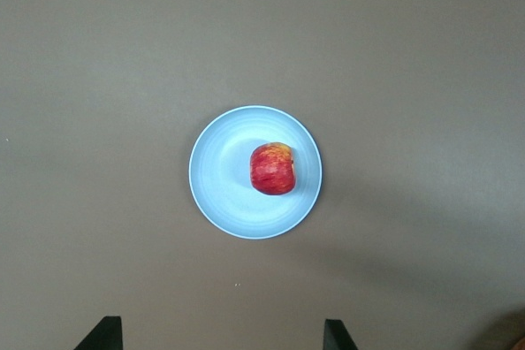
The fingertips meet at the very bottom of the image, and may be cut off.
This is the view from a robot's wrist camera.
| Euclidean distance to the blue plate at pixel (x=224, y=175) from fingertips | 39.0 centimetres. |
